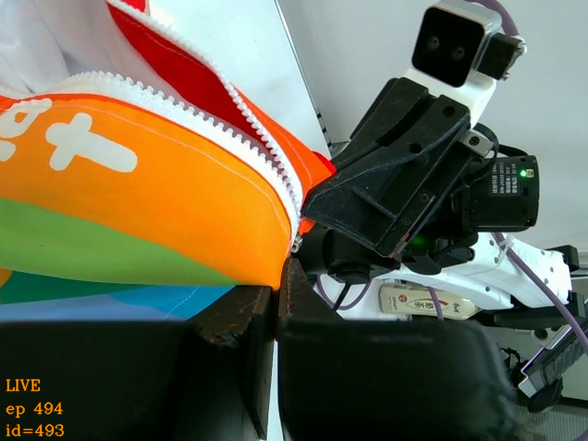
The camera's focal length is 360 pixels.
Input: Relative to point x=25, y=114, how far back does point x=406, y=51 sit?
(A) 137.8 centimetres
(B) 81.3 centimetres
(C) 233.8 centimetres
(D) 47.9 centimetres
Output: (D) 47.9 centimetres
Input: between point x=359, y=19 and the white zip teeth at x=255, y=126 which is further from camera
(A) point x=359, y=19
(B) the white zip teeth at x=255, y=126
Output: (A) point x=359, y=19
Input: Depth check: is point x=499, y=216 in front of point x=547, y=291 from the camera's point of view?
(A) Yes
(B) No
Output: (A) Yes
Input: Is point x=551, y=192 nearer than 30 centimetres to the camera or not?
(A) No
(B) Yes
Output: (A) No
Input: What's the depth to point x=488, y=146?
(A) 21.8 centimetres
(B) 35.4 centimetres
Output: (A) 21.8 centimetres
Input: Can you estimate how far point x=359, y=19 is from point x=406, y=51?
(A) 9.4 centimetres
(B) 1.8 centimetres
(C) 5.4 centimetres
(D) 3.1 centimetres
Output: (A) 9.4 centimetres
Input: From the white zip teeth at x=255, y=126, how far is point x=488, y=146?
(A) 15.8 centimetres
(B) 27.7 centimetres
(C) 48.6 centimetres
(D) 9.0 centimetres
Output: (A) 15.8 centimetres
